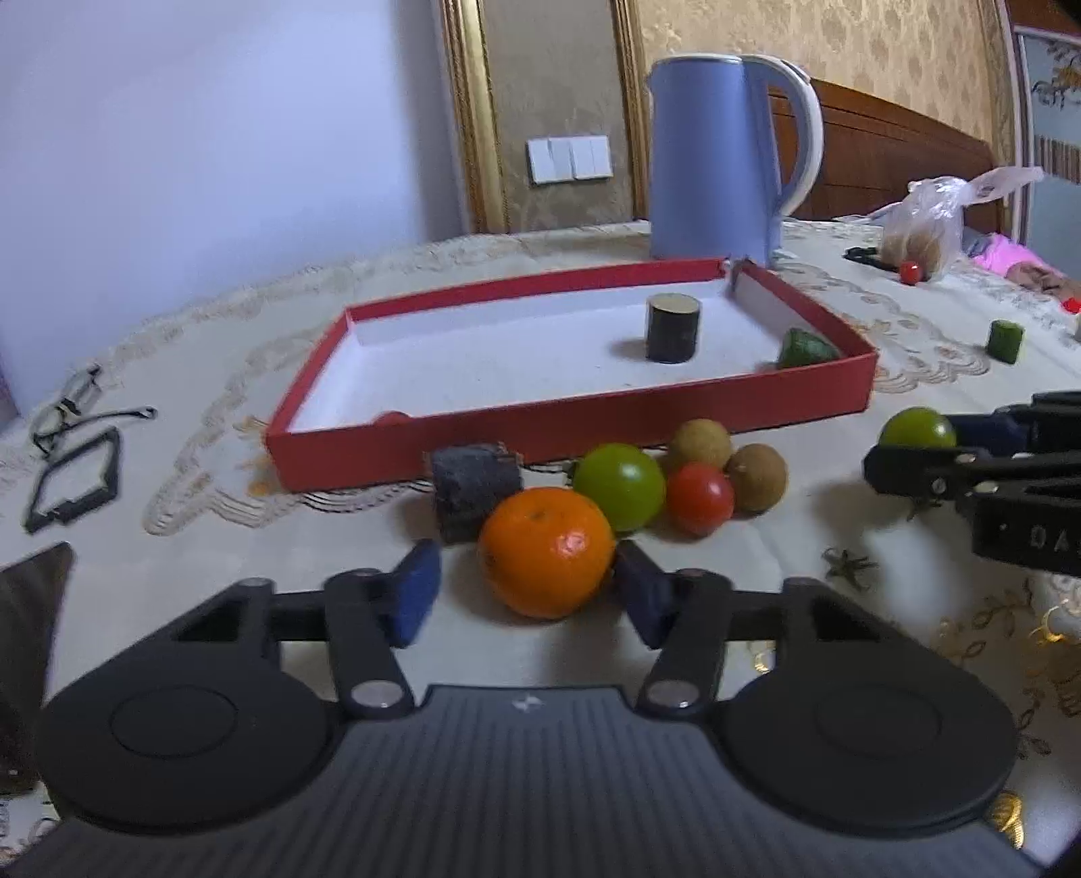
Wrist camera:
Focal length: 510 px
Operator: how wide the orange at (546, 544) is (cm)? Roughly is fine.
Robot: About 4 centimetres.
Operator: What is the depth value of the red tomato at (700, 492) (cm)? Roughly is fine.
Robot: About 17 centimetres.
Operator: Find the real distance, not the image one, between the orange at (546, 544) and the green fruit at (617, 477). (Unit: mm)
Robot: About 41 millimetres.
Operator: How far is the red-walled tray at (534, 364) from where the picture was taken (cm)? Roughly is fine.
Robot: About 32 centimetres.
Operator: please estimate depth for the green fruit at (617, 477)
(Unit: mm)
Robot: About 175 millimetres.
